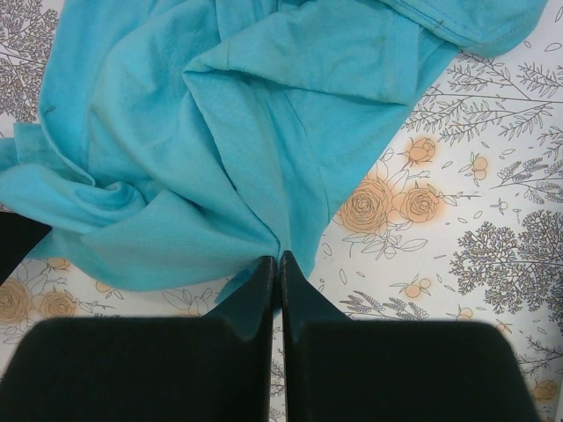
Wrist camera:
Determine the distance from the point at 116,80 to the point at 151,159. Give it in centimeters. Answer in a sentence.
Going straight from the point at 116,80 to the point at 151,159 covers 5.4cm.
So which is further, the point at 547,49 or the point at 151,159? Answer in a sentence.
As for the point at 547,49 and the point at 151,159, the farther away is the point at 547,49.
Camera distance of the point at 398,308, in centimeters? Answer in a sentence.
The point at 398,308 sits 26.8cm from the camera.
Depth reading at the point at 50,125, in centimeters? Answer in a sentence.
The point at 50,125 lies at roughly 23.6cm from the camera.
